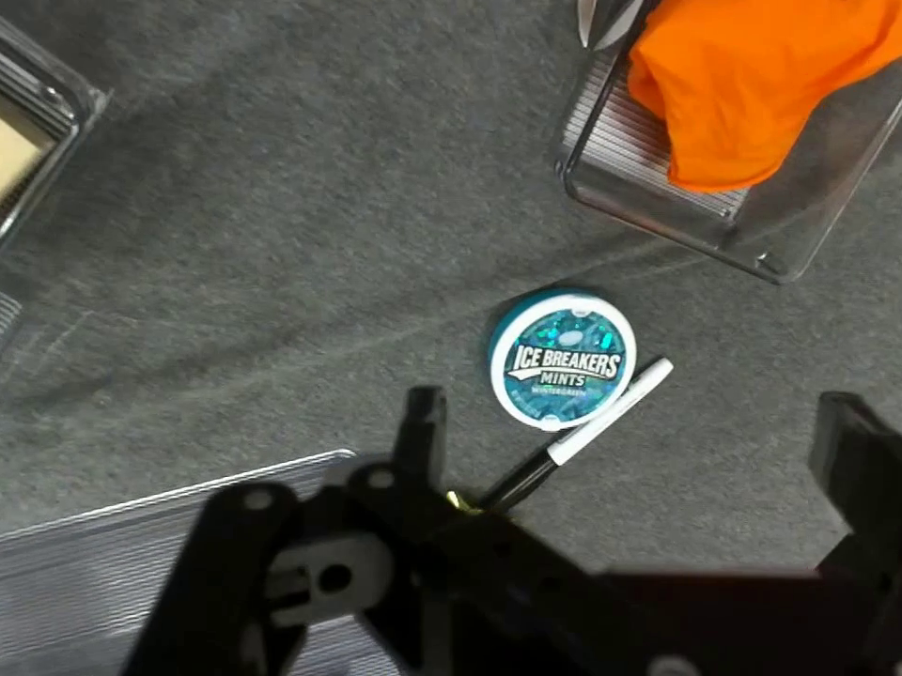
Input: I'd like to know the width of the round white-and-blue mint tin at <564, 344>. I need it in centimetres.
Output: 7.8 centimetres.
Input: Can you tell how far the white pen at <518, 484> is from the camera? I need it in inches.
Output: 16.0 inches.
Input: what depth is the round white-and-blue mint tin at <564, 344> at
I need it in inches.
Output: 14.0 inches.
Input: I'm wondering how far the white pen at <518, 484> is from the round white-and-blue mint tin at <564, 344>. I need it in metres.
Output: 0.100 metres.
